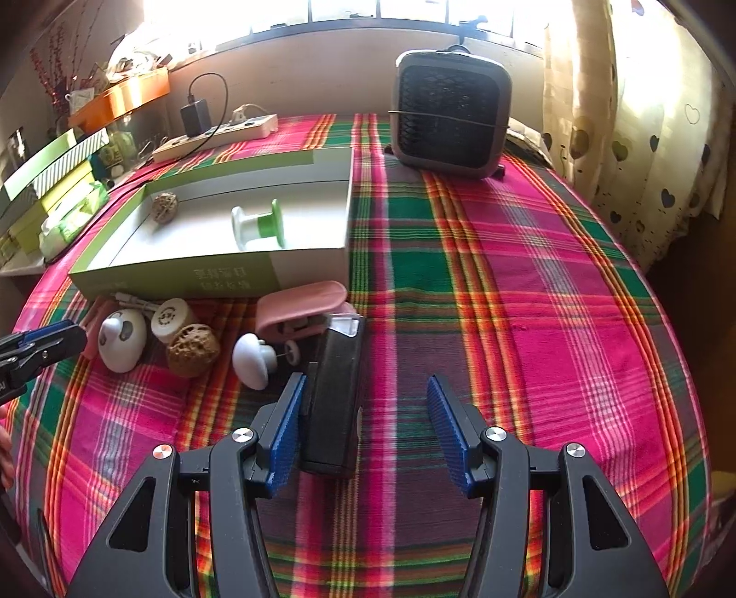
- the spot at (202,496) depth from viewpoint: 9 centimeters.
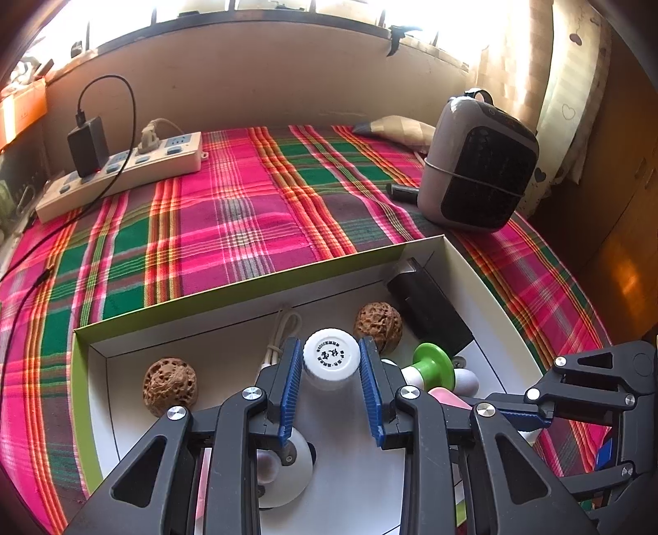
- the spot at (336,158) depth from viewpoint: 30 centimeters.
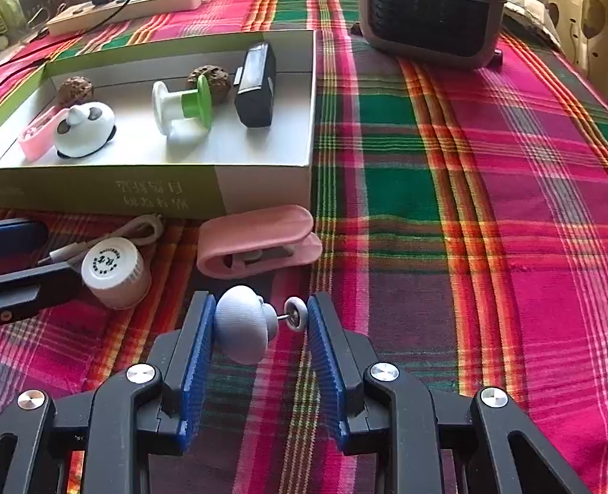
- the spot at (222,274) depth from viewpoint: 15 centimeters.
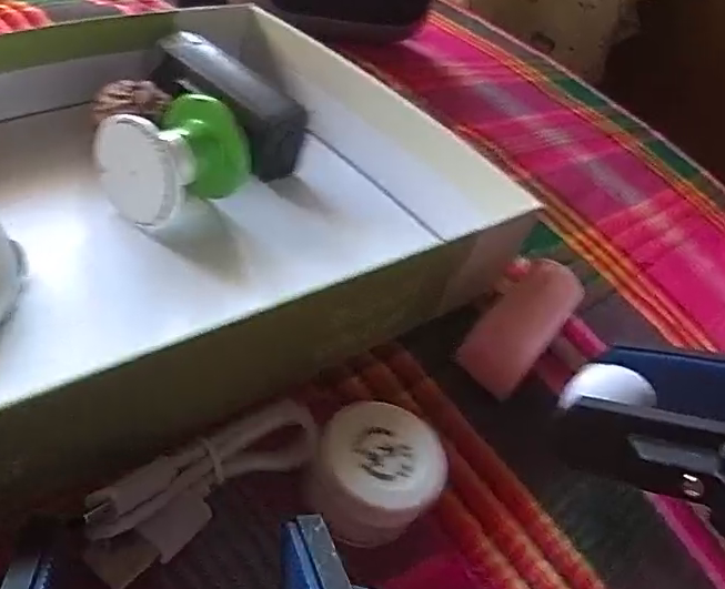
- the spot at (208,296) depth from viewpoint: 18 centimeters.
